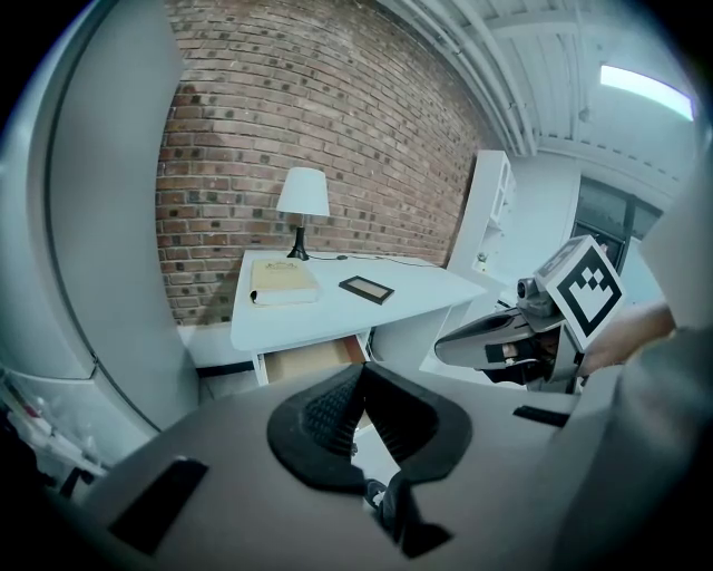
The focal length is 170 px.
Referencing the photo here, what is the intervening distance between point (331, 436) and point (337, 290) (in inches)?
17.55

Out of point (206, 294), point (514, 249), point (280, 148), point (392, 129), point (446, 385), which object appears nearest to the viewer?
point (446, 385)

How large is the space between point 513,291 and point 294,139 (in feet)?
8.18

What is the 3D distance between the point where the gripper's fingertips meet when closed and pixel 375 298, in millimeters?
377

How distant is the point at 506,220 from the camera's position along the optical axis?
168.7 centimetres

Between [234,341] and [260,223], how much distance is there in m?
0.61

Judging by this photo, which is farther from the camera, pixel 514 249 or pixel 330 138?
pixel 514 249

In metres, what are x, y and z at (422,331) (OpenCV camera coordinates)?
(0.370, 0.277, 0.923)

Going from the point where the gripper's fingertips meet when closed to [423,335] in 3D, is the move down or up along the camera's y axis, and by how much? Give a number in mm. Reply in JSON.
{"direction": "down", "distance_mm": 242}

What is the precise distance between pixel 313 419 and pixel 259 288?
0.35m

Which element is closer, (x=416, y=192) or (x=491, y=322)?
(x=491, y=322)

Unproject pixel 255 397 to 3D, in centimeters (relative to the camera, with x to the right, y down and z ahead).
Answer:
(-4.7, 5.2, 6.1)

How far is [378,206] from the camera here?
3.201 ft

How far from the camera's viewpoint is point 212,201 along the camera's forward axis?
516 mm

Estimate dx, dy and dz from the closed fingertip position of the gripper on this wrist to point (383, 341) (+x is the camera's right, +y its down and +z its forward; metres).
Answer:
(0.179, 0.383, 1.115)

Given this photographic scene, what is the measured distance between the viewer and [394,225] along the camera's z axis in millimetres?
1113

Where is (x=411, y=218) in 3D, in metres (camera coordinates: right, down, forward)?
(0.390, -0.491, 1.170)

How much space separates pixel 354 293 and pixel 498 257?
2.42 metres

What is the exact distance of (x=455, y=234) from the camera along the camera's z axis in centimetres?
161.2

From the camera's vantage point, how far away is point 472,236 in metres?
1.41

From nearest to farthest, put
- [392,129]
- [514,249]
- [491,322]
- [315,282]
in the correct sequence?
[491,322] < [315,282] < [392,129] < [514,249]

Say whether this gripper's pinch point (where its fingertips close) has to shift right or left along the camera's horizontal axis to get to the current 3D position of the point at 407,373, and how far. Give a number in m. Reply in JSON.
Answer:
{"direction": "right", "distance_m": 0.020}

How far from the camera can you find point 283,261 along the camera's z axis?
503 millimetres

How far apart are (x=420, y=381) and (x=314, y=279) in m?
0.39

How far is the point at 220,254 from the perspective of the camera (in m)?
0.62

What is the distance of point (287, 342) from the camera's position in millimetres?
289

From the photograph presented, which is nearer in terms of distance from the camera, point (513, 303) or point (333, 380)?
point (333, 380)
